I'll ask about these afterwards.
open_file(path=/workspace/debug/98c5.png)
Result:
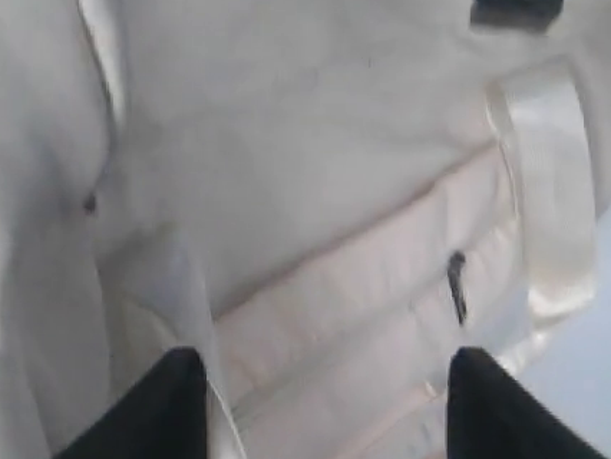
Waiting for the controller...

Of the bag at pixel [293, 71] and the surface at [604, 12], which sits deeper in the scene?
the surface at [604, 12]

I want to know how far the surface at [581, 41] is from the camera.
36.9 cm

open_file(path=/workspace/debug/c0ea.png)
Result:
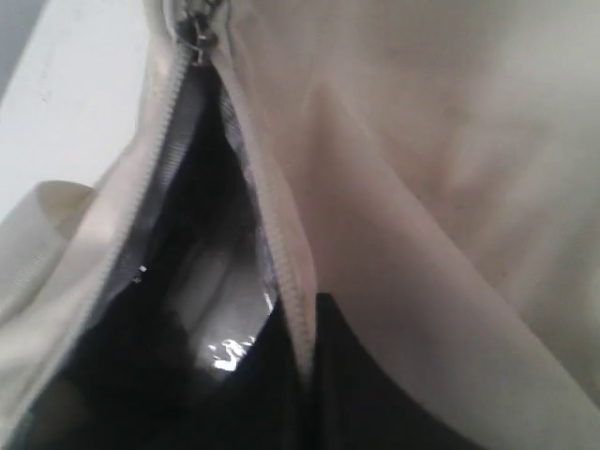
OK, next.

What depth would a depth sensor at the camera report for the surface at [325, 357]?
8.5 cm

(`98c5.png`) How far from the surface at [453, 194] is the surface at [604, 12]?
13.9 cm

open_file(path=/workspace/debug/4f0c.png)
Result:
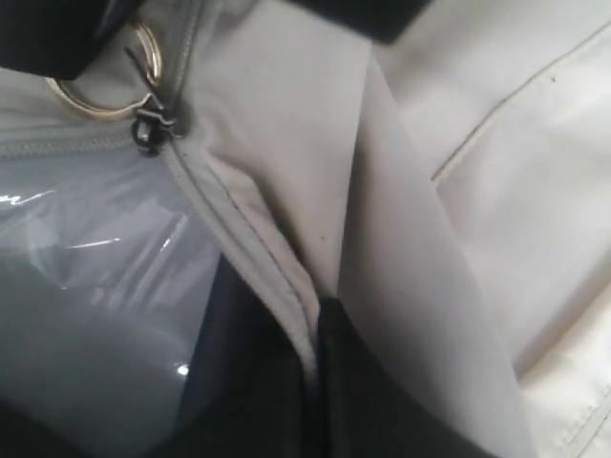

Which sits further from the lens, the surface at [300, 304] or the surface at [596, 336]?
the surface at [596, 336]

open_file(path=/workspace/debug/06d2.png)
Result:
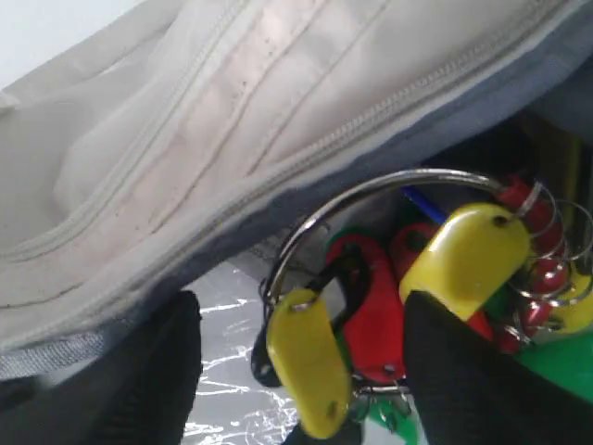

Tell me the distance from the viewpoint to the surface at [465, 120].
10.6 cm

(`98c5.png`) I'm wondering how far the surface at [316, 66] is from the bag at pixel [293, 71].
1.3 cm

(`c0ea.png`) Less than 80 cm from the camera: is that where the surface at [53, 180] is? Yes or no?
yes

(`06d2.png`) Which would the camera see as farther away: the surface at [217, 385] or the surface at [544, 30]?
the surface at [217, 385]

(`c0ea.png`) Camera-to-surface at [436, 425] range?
6.5 cm

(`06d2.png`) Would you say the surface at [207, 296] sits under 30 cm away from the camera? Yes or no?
yes

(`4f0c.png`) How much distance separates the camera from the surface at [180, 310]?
13.3 cm

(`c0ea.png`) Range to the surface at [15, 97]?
38.0 cm

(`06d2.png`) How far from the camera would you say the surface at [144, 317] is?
10.1 cm

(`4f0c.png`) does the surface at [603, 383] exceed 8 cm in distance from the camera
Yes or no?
yes

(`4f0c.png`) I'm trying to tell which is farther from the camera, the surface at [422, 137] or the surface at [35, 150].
the surface at [422, 137]

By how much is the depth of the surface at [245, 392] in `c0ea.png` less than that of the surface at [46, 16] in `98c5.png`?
12.8 cm

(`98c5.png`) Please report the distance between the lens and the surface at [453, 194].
33.2 cm

